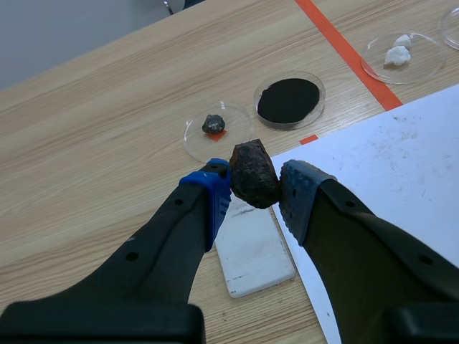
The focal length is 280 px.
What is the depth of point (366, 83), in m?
0.343
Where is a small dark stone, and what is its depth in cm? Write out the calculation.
Position in the image: (255, 184)
Edges: (231, 184), (273, 168)
Apparent size = sqrt((273 - 231)^2 + (184 - 168)^2) = 45 px
Real size: about 2.3 cm
Distance = focal length * real size / apparent size = 280 * 2.3 / 45 = 14.3 cm
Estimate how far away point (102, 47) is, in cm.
55.2
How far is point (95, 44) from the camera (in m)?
0.963
